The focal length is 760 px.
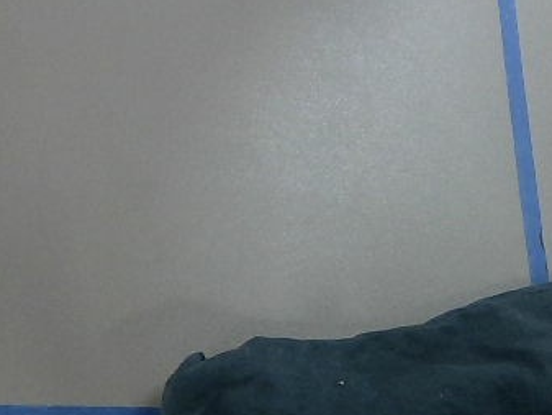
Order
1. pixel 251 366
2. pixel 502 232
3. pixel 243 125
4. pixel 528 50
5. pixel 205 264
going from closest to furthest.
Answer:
pixel 251 366 → pixel 205 264 → pixel 243 125 → pixel 502 232 → pixel 528 50

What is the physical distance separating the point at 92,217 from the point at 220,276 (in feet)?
0.17

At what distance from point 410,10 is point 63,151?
6.94 inches

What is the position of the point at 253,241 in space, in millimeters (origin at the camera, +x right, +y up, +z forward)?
(-9, -14, 301)

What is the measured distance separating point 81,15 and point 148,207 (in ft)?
0.28

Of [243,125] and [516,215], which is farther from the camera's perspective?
[516,215]

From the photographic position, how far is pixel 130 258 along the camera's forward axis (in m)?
0.28

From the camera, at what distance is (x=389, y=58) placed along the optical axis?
0.35 m

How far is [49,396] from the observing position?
10.24 inches

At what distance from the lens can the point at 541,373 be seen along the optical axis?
30.5 centimetres

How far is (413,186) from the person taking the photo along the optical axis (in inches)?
13.07

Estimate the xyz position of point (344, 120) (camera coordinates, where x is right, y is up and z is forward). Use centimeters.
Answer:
(3.0, 3.8, 33.2)

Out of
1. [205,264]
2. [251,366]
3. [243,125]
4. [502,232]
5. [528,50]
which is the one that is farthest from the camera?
[528,50]

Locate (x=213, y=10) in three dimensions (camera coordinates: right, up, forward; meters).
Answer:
(-0.027, 0.084, 0.329)

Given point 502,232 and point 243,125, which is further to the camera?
point 502,232

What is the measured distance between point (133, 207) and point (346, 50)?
0.403 ft

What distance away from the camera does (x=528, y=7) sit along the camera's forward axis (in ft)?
1.27

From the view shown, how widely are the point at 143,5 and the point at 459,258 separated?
0.561 ft

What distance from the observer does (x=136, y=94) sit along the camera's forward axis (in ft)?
1.00

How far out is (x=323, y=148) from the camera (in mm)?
324

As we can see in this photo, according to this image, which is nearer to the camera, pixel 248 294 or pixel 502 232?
pixel 248 294

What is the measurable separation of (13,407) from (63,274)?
49 mm

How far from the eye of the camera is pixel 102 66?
305 millimetres
